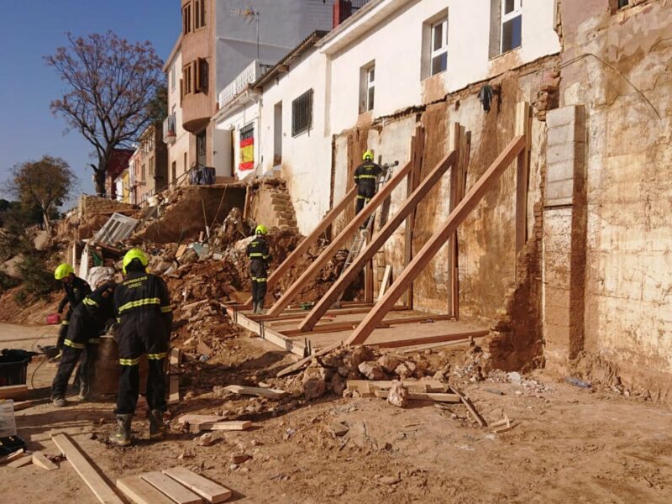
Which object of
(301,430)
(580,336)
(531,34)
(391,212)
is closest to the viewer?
(301,430)

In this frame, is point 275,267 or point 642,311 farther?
point 275,267

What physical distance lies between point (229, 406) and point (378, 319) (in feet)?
7.00

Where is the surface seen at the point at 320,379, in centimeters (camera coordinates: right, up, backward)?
(-17, -139, -609)

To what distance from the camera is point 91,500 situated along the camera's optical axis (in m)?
3.92

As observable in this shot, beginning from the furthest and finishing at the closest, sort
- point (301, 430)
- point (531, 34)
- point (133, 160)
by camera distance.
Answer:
point (133, 160) → point (531, 34) → point (301, 430)

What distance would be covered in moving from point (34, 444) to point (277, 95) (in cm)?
1502

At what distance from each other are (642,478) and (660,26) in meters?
4.19

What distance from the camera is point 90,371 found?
6433 mm

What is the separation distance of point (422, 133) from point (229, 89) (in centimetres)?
1593

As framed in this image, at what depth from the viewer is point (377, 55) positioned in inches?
497

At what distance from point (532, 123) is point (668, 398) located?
394 centimetres

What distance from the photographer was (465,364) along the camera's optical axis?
6492mm

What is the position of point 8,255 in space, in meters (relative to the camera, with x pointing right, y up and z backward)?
(-13.28, -0.15, -22.05)

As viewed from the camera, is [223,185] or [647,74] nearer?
[647,74]

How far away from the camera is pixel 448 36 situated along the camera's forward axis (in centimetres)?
1038

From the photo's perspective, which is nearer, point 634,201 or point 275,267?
point 634,201

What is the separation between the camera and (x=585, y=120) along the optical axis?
20.6ft

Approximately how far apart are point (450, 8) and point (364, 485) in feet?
29.4

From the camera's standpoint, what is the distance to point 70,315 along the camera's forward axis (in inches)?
291

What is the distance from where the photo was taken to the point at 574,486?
3904mm

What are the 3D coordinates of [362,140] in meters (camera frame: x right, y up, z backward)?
(0.59, 2.54, -12.70)

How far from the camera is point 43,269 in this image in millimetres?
17404
